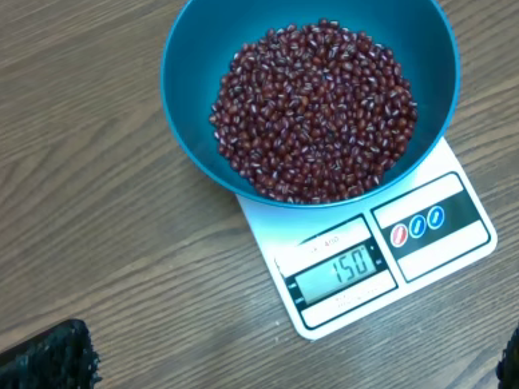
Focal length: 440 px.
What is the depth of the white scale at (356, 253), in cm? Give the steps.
Real size ≈ 15.3 cm
Opposite edges: (269, 272), (467, 178)
Apparent size = sqrt((467 - 269)^2 + (272 - 178)^2) = 219 px
Depth = focal length * real size / apparent size = 440 * 15.3 / 219 = 30.7 cm
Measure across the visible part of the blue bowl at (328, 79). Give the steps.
Real size ≈ 16.5 cm
Opposite edges: (161, 79), (459, 79)
Apparent size = 459 - 161 = 298 px
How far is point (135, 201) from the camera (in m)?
0.33
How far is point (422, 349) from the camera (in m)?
0.29
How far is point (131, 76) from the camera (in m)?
0.36
